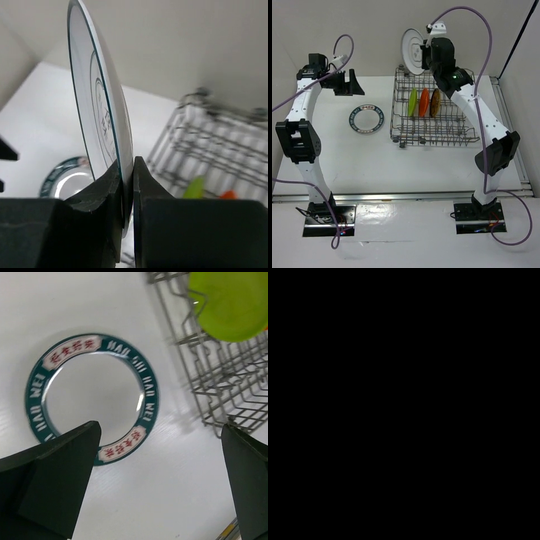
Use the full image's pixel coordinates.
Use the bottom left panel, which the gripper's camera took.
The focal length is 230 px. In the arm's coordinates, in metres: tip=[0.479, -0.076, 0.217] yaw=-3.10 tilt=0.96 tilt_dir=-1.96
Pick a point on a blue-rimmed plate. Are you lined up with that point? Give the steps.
Blue-rimmed plate: pixel (148, 385)
Going straight down, the gripper lands at: (92, 409)
Error right in the image ≈ 0.083 m
Error up in the image ≈ 0.035 m
Image right, in the arm's axes = (cos(yaw), sin(yaw)) = (cos(-3.10), sin(-3.10)) = (-0.999, -0.042)
Image up, in the arm's axes = (-sin(yaw), cos(yaw)) = (0.042, -0.999)
Move = error right * image right + error up * image up = 0.083 * (-0.999, -0.042) + 0.035 * (0.042, -0.999) = (-0.081, -0.038) m
Target = tip + move = (0.479, -0.076) + (-0.081, -0.038) = (0.398, -0.114) m
Length of the move = sqrt((-0.081)^2 + (-0.038)^2) = 0.089 m
Lined up (within 0.02 m)? 0.089 >= 0.02, so no
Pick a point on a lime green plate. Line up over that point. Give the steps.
Lime green plate: pixel (238, 295)
Going straight down, the gripper lands at: (92, 409)
Error right in the image ≈ 0.192 m
Error up in the image ≈ 0.168 m
Image right, in the arm's axes = (cos(yaw), sin(yaw)) = (cos(-3.10), sin(-3.10)) = (-0.999, -0.042)
Image up, in the arm's axes = (-sin(yaw), cos(yaw)) = (0.042, -0.999)
Move = error right * image right + error up * image up = 0.192 * (-0.999, -0.042) + 0.168 * (0.042, -0.999) = (-0.185, -0.176) m
Target = tip + move = (0.479, -0.076) + (-0.185, -0.176) = (0.294, -0.252) m
Length of the move = sqrt((-0.185)^2 + (-0.176)^2) = 0.255 m
Lined up before moving (within 0.02 m)? 0.255 >= 0.02, so no
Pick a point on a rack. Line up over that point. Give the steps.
Rack: pixel (255, 377)
Going straight down, the gripper lands at: (92, 409)
Error right in the image ≈ 0.347 m
Error up in the image ≈ 0.060 m
Image right, in the arm's axes = (cos(yaw), sin(yaw)) = (cos(-3.10), sin(-3.10)) = (-0.999, -0.042)
Image up, in the arm's axes = (-sin(yaw), cos(yaw)) = (0.042, -0.999)
Move = error right * image right + error up * image up = 0.347 * (-0.999, -0.042) + 0.060 * (0.042, -0.999) = (-0.344, -0.075) m
Target = tip + move = (0.479, -0.076) + (-0.344, -0.075) = (0.135, -0.151) m
Length of the move = sqrt((-0.344)^2 + (-0.075)^2) = 0.352 m
Lined up before moving (within 0.02 m)? 0.352 >= 0.02, so no
